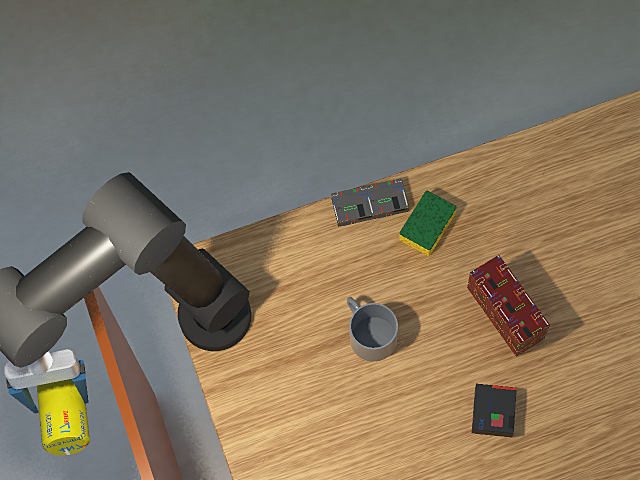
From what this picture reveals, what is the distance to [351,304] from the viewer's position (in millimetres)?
2698

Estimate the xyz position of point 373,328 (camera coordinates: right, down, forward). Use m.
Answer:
(0.099, 0.163, 2.711)

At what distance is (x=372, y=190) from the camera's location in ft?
9.15

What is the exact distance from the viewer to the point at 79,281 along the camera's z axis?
212.2 centimetres

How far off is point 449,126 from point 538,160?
1010 mm

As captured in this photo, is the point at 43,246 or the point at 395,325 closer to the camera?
the point at 395,325

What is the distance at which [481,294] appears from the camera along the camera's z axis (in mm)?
2670

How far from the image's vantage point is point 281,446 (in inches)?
103.99

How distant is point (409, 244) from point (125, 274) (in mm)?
1150

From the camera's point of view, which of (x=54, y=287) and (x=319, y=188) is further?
(x=319, y=188)

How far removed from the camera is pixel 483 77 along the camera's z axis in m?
3.87

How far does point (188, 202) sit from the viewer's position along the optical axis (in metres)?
3.77

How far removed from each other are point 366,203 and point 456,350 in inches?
12.92

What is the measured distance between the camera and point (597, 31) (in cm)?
390.9

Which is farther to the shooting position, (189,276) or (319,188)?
(319,188)

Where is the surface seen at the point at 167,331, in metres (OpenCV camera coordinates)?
(-0.379, 0.227, 3.646)

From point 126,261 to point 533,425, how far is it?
0.90 m
